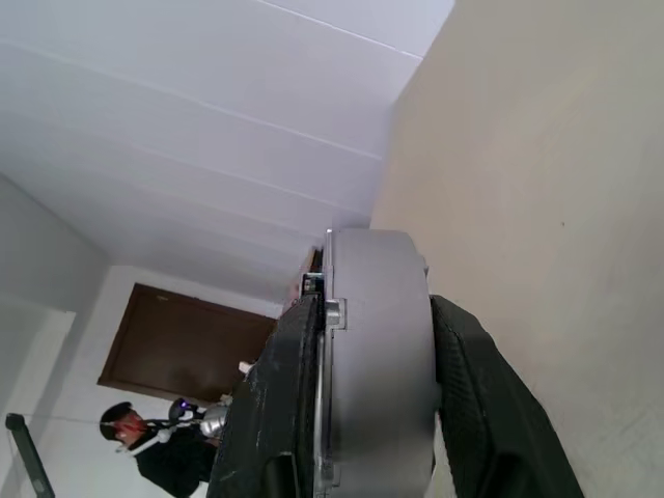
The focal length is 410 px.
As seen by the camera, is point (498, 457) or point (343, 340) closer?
point (498, 457)

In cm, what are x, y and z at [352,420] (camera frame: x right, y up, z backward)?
(0.5, -3.5, -8.1)

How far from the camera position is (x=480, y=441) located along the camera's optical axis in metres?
0.064

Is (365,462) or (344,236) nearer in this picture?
(365,462)

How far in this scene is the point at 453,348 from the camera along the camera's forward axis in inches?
3.10

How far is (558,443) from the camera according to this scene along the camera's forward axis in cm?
6.1

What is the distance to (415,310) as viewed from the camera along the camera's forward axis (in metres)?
0.088

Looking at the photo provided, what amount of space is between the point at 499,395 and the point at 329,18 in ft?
2.923

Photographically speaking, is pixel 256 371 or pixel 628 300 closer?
pixel 256 371

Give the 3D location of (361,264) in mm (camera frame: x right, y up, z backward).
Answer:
(8, -4, -97)

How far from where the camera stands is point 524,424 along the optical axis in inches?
2.49

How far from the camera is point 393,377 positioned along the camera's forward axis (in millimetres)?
81

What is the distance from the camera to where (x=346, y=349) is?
8.3cm

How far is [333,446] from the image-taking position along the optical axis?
0.081 meters

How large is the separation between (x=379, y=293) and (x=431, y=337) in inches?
0.57

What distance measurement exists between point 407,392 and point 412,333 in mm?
12

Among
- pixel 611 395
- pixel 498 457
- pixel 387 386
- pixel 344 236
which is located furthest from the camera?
pixel 611 395

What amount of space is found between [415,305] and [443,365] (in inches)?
0.54

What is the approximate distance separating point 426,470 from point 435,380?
1.8 cm

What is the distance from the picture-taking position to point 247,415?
64 millimetres

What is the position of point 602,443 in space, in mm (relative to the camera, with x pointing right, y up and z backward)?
(115, -84, -170)

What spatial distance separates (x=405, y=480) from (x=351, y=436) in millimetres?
15

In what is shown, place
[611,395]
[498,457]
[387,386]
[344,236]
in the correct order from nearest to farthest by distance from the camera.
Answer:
[498,457] < [387,386] < [344,236] < [611,395]
